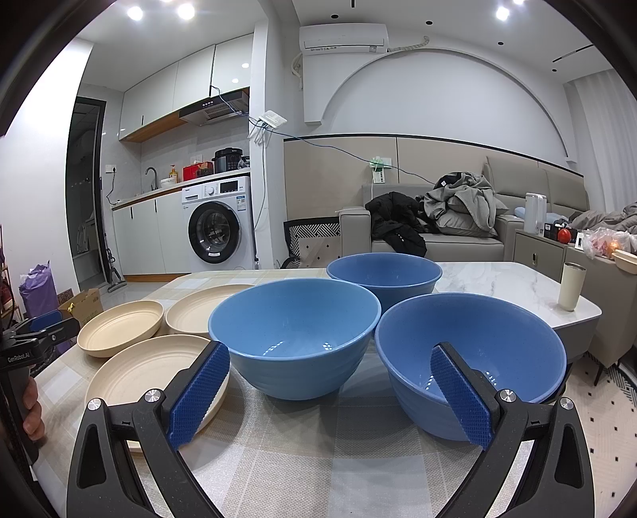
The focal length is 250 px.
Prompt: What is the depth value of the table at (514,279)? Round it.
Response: The table at (514,279) sits about 0.8 m away.

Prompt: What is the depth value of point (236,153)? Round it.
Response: Point (236,153) sits about 2.1 m away.

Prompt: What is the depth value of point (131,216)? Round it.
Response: Point (131,216) sits about 2.1 m away.

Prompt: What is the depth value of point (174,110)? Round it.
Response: Point (174,110) sits about 1.8 m away.

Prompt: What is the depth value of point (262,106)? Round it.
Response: Point (262,106) sits about 1.6 m away.

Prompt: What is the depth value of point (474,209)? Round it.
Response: Point (474,209) sits about 1.6 m away.

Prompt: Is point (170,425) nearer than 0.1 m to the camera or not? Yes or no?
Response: yes

